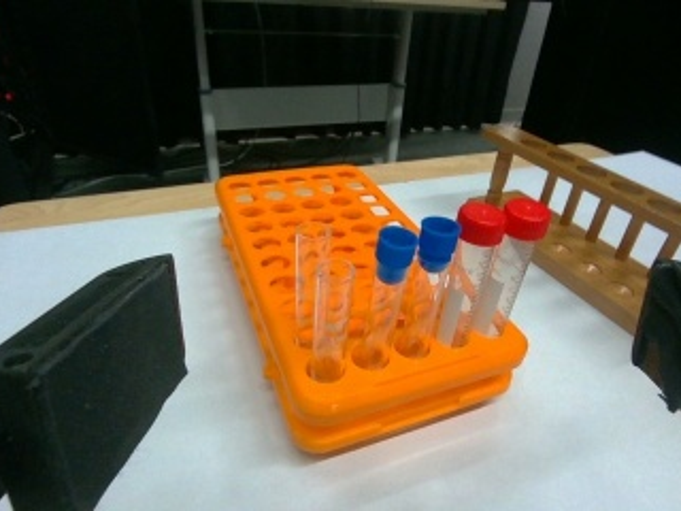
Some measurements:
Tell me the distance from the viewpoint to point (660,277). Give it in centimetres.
7.7

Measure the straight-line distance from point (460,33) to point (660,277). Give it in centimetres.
259.6

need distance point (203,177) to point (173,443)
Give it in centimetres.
185.8

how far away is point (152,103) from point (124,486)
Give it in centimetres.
155.4

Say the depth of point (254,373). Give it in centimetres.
27.1

